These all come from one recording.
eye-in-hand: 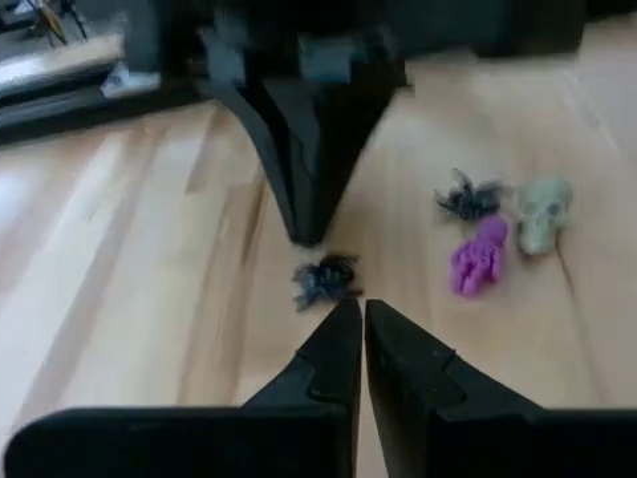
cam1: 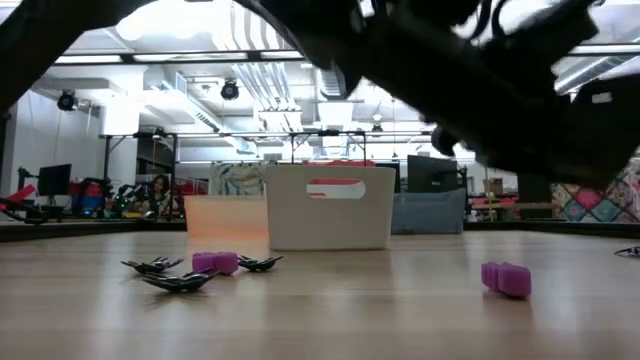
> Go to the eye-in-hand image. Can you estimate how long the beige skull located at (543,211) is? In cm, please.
~2.9 centimeters
